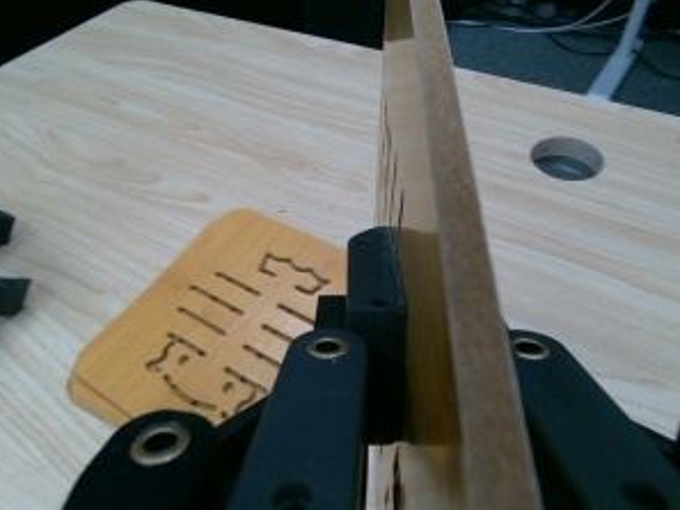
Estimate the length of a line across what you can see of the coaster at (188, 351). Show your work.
Real span ~ 14.3 cm
Edges: (123, 422), (312, 236)
Span in pixels = sqrt((312 - 123)**2 + (422 - 236)**2) = 265 px
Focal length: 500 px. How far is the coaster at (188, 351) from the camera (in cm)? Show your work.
Distance from the camera = focal length * real span / span in pixels = 500 * 14.3 / 265 = 27.0 cm
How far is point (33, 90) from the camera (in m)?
0.475
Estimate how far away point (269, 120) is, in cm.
41.1
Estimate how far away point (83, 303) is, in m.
0.299
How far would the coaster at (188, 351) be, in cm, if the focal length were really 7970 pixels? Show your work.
Distance from the camera = focal length * real span / span in pixels = 7970 * 14.3 / 265 = 430.1 cm
